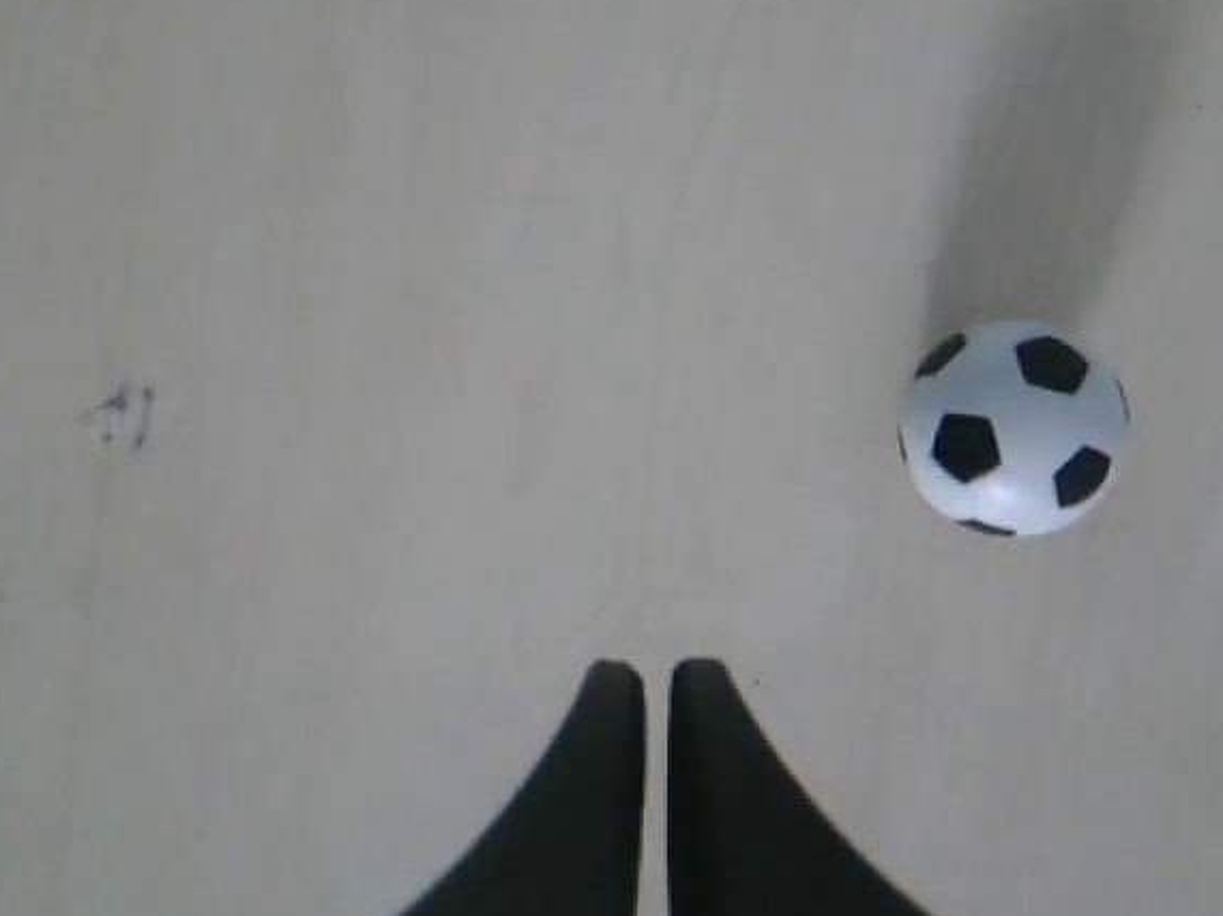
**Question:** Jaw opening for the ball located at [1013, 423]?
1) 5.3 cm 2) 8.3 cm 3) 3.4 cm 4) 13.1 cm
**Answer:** 3)

